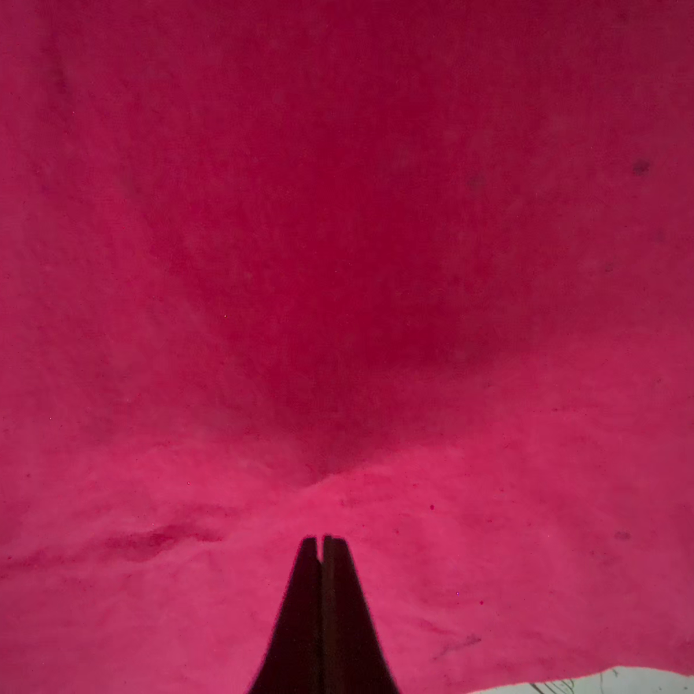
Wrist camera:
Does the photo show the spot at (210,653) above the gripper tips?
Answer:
no
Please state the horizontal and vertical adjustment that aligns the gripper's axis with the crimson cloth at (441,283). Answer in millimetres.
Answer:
26 millimetres to the right and 59 millimetres up
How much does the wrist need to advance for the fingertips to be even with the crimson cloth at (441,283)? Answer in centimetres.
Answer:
2.4 centimetres
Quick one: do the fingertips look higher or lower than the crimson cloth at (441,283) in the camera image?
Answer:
lower
